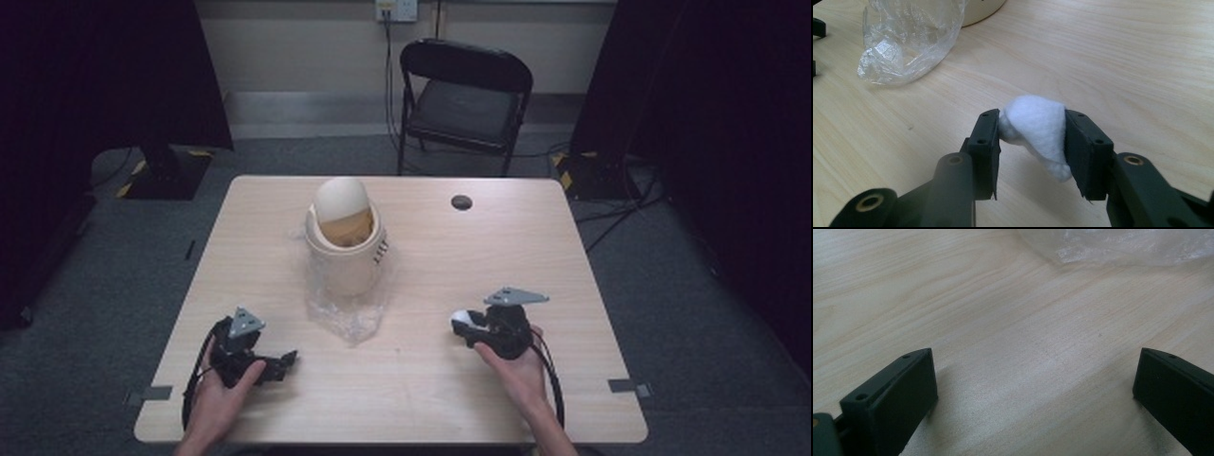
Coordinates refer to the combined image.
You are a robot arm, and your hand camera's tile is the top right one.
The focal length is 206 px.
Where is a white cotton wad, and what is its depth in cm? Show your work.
Location: (1039, 128)
Edges: (1007, 142), (1065, 136)
Span in pixels = sqrt((1065 - 1007)**2 + (142 - 136)**2) = 58 px
Physical span ~ 2.5 cm
Distance = focal length * physical span / span in pixels = 206 * 2.5 / 58 = 8.9 cm
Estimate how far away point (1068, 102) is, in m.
0.163
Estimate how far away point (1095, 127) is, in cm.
8.1
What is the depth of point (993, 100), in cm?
17.8
